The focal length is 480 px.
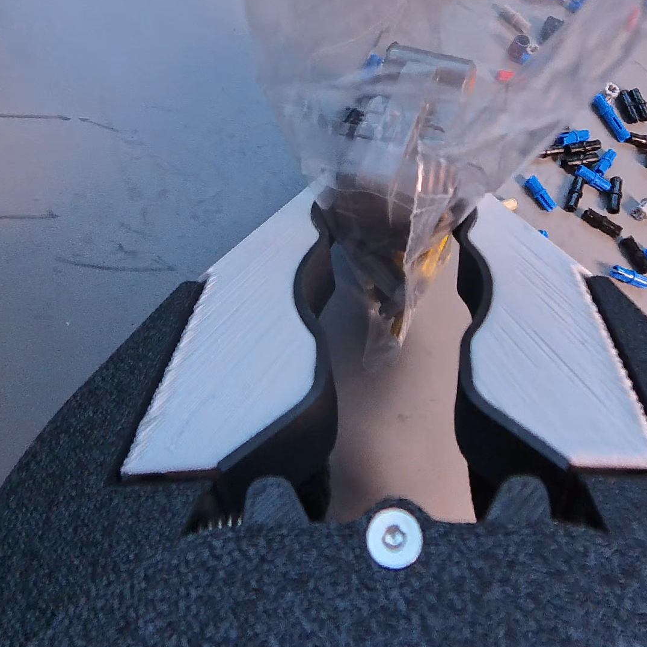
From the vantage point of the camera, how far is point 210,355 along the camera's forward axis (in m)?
0.084

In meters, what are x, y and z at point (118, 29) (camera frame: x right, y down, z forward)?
(-0.079, -0.115, 0.182)

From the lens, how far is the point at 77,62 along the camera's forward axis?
17.8 cm

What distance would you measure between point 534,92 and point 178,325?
7.0cm

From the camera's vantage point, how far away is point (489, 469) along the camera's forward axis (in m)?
0.077

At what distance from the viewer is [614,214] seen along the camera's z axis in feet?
0.593

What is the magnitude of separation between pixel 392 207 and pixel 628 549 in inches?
2.46

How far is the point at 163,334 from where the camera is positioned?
89 millimetres

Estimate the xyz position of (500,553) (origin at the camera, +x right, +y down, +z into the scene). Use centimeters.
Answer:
(1.9, 2.3, 5.4)

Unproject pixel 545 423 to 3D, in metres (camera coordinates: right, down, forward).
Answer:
(0.031, 0.013, 0.068)

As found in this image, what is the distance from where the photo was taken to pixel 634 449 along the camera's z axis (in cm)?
6.4

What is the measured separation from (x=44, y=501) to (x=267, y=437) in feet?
0.086

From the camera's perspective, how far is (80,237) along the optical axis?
0.549ft

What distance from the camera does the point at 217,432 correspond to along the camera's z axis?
0.074 meters

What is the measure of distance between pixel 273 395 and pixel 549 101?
6.1 cm

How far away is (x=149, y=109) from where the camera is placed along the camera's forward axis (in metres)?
0.177
